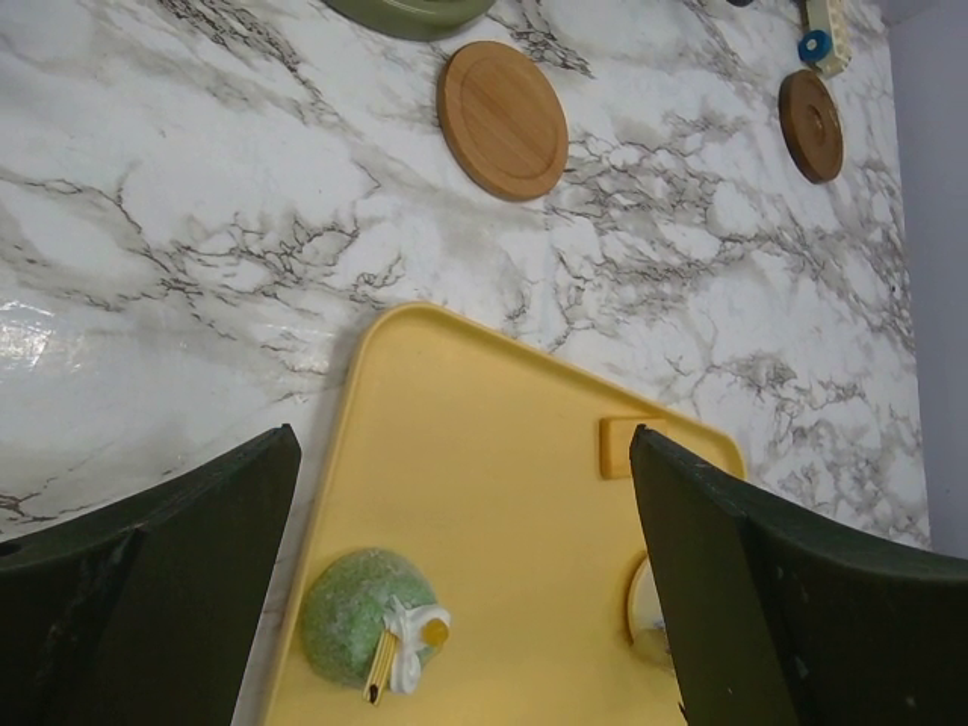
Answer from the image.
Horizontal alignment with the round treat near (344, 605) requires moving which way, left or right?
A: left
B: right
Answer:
A
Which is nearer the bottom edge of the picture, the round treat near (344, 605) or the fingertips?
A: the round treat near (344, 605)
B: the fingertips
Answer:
A
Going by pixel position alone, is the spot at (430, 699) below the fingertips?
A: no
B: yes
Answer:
B
